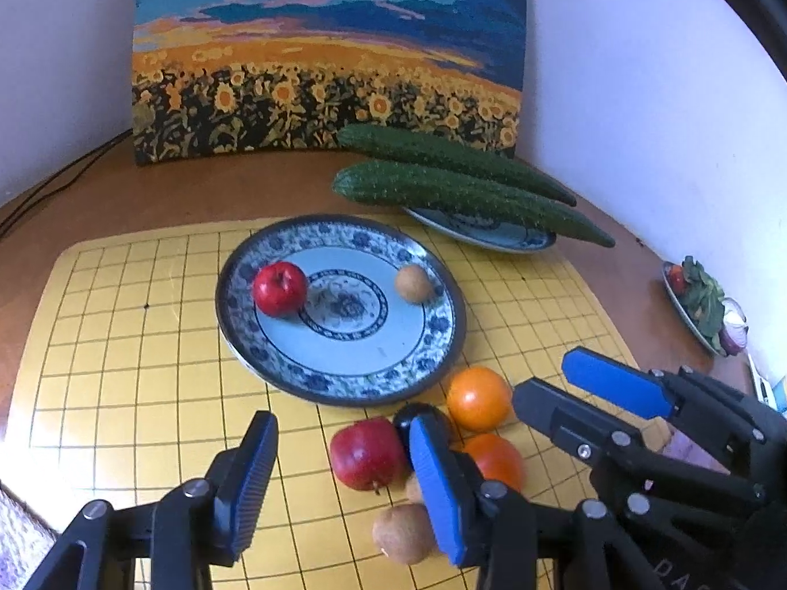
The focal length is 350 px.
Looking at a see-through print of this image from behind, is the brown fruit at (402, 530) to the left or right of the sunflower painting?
left

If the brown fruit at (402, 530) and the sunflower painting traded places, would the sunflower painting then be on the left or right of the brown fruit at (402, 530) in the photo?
right

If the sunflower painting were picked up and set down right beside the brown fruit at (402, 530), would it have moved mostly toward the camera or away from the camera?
toward the camera

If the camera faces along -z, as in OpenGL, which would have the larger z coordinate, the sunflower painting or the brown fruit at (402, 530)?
the brown fruit

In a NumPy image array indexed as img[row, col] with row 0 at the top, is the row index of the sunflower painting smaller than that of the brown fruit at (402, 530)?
yes

